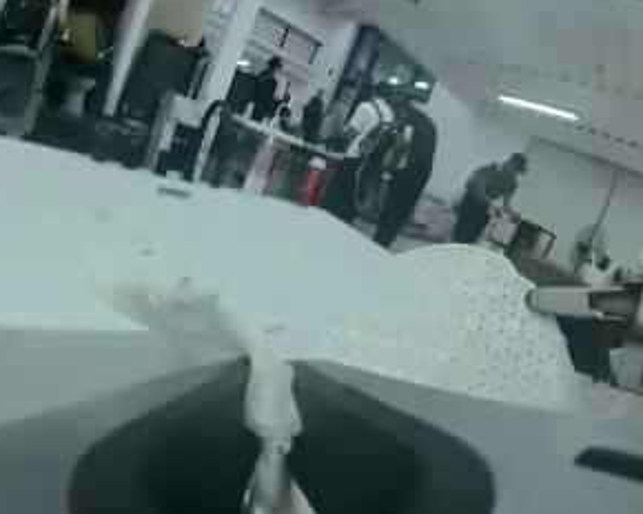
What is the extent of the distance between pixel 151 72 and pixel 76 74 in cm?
74.8

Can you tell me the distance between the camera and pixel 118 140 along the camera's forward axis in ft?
8.31

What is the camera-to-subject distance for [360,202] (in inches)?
128.16

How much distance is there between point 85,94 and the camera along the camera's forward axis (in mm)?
2310

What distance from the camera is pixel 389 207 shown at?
323.0cm

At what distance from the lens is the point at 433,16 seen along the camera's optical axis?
135.74 inches

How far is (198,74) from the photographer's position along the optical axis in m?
2.80

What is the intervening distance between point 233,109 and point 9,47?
7.308ft

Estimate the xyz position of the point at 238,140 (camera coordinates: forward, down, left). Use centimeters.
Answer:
(315.2, -116.6, 82.4)

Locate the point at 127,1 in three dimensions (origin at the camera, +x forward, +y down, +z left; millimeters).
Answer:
(2342, -2488, 1854)

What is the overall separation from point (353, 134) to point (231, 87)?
1341 millimetres

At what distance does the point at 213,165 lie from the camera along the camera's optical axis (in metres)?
3.16

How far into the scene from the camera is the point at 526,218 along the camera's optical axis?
512.2 centimetres

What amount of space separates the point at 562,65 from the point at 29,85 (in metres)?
5.19

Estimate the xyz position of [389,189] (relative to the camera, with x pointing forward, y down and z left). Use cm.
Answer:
(318.3, -63.5, -65.6)

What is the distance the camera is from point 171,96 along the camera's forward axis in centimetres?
242.8
